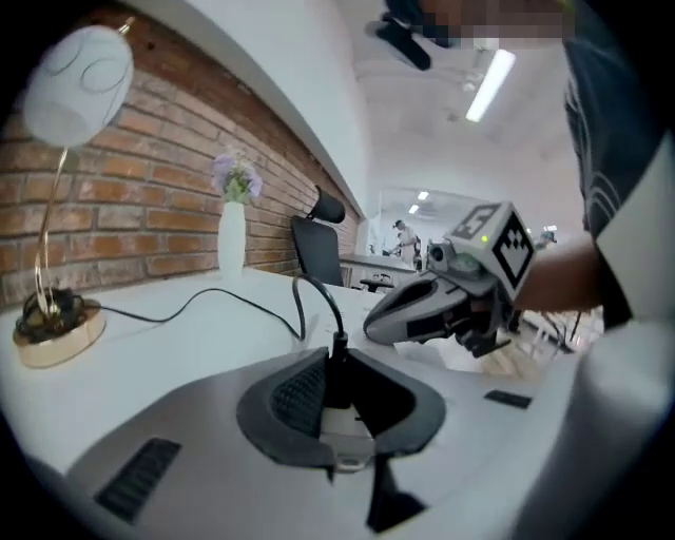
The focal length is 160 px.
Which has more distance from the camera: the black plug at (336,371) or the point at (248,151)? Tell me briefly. The point at (248,151) is deeper.
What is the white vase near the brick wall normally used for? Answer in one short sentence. It is used to hold and display flowers.
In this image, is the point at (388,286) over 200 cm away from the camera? no
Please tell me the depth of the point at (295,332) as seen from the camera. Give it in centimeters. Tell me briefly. Somewhere near 20.8 cm.
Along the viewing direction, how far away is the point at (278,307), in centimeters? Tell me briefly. 28.2 cm or so.
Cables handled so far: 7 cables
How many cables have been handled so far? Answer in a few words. 7 cables
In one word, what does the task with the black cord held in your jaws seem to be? Unplugging or plugging, perhaps cable-handling
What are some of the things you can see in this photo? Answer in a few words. Lamp, vase of flowers, black cable, office chair, gripper
